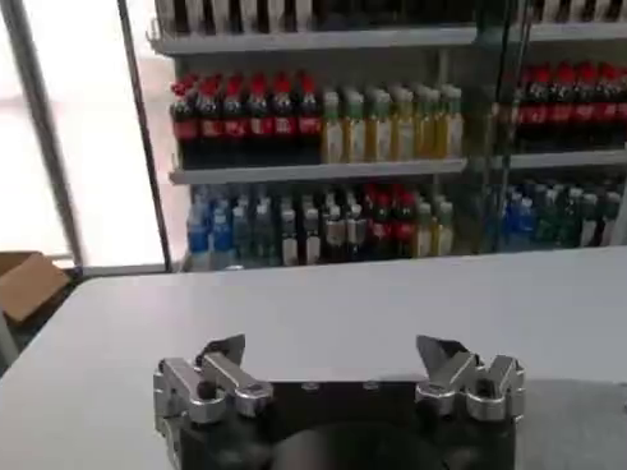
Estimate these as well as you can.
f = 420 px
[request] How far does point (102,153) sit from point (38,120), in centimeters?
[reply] 26.8 cm
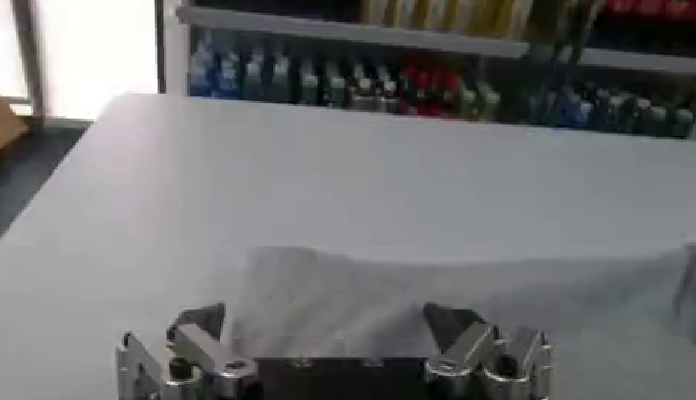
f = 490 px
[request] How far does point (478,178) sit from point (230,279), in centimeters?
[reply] 25.8 cm
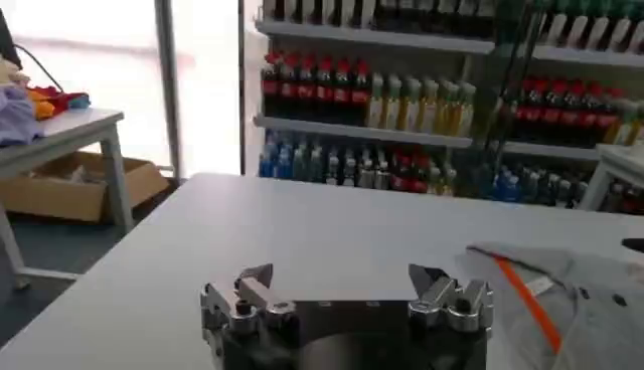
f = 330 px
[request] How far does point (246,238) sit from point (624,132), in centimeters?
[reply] 157.6 cm
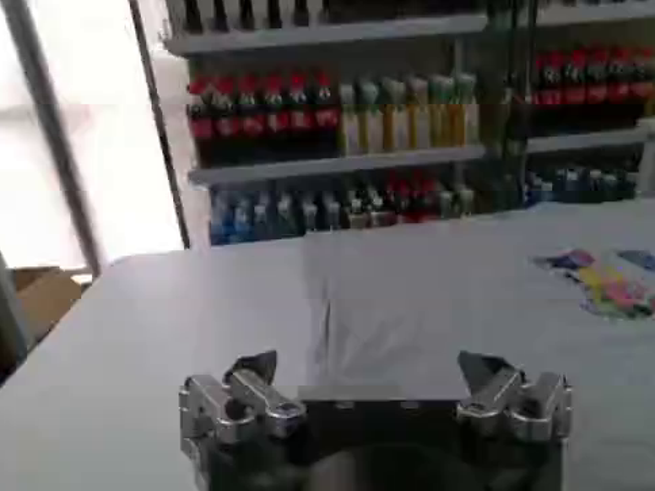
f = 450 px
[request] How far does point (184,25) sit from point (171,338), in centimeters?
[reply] 107.4 cm
